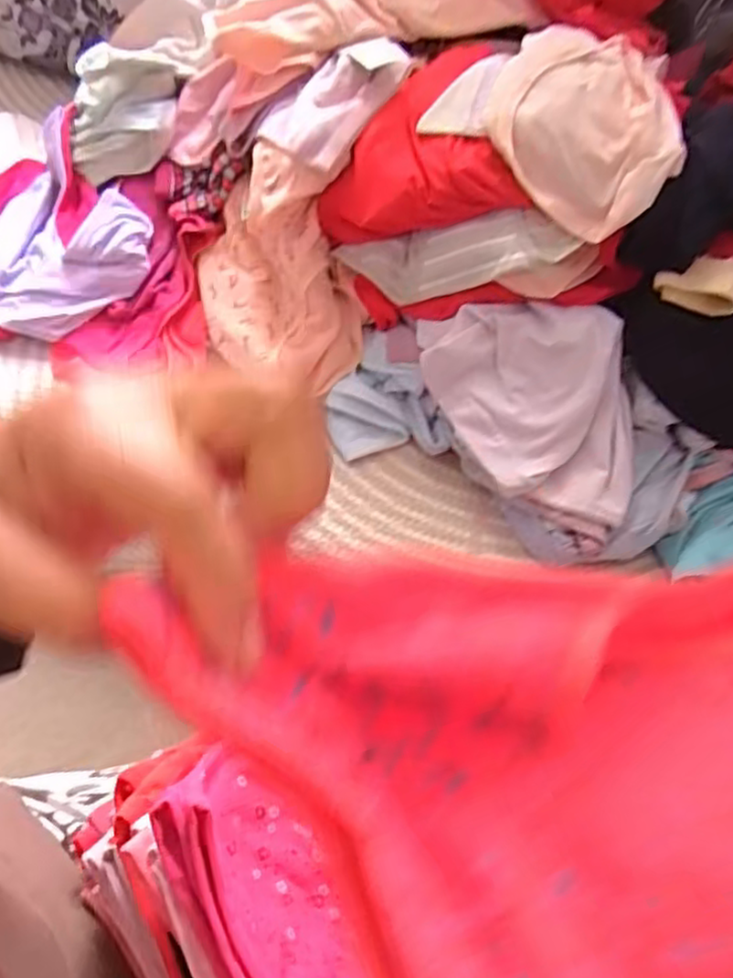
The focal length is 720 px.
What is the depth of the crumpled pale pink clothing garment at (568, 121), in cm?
55.6
